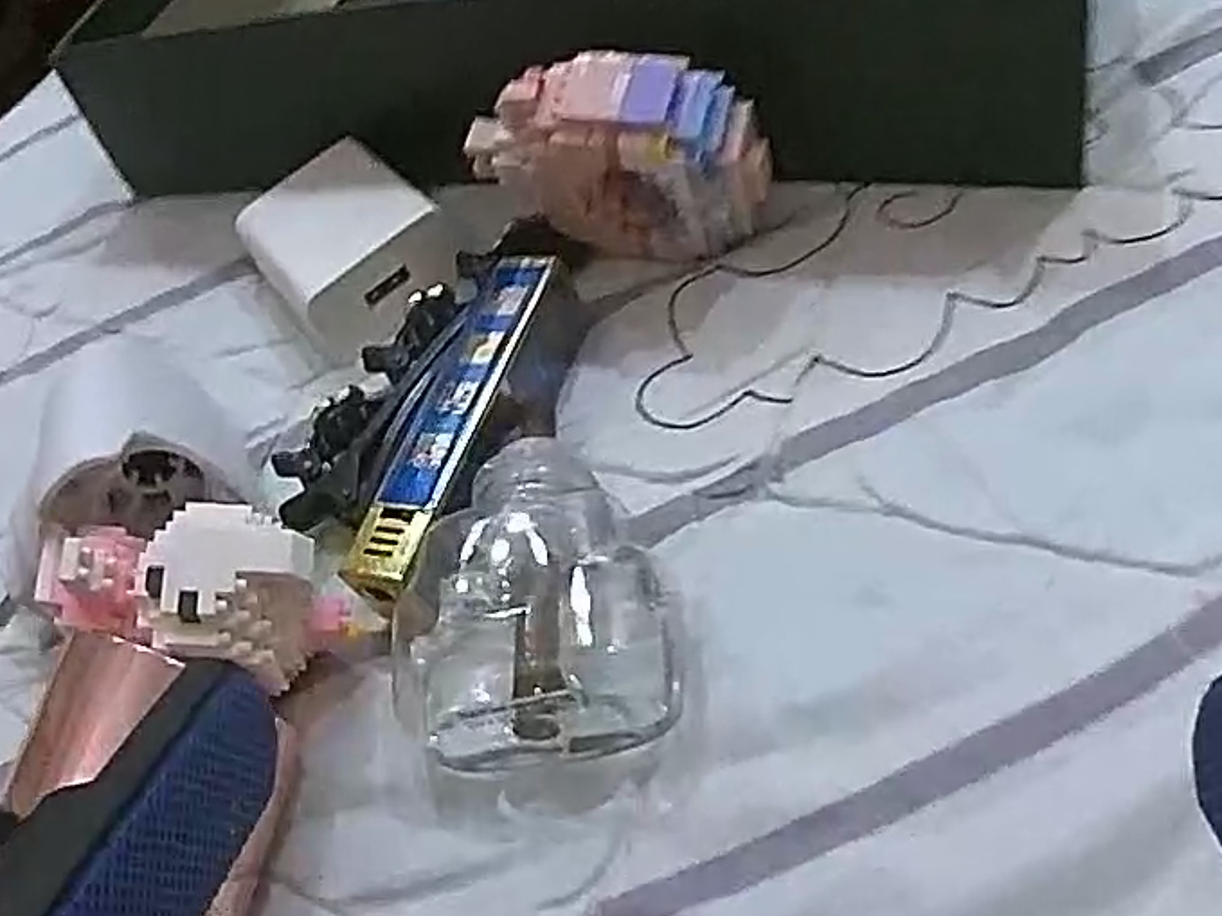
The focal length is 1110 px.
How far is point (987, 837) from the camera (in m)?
0.15
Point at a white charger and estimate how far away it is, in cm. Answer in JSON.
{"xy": [353, 243], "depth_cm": 24.0}
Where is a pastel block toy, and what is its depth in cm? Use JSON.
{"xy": [632, 153], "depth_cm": 21.3}
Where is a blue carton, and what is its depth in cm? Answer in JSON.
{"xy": [461, 405], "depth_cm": 20.5}
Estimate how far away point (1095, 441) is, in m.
0.19
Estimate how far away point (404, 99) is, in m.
0.26
